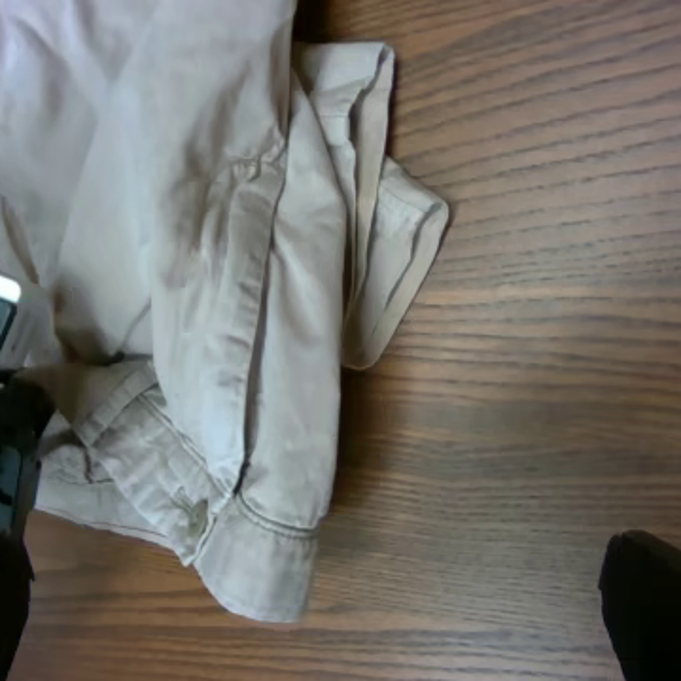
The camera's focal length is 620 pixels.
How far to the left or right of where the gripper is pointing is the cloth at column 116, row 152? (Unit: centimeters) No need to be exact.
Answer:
Should be 11 cm to the left.
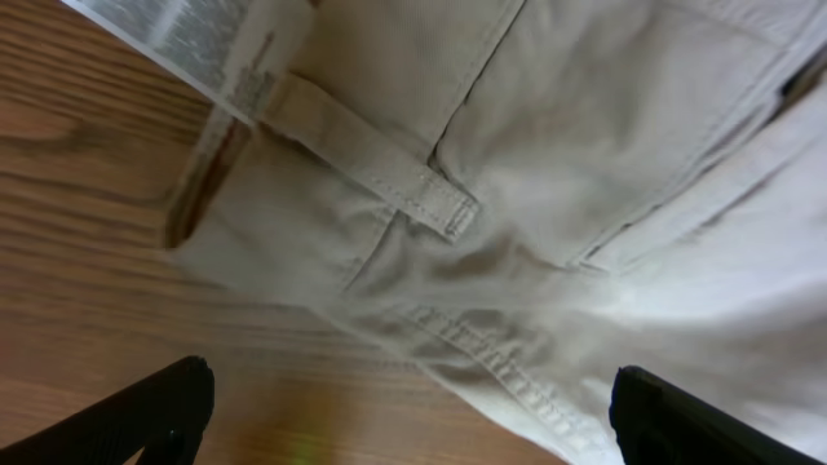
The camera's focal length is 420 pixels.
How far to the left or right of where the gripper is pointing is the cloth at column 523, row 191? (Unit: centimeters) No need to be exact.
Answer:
Should be 3 cm to the right.
